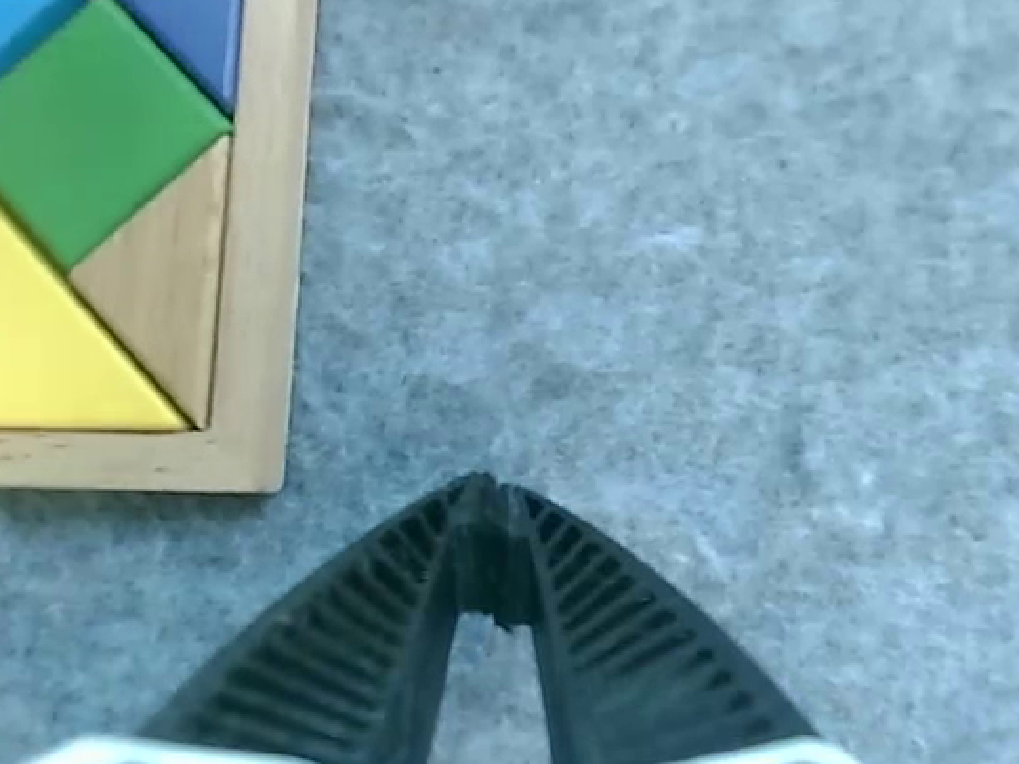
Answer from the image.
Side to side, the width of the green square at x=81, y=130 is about 35 mm.
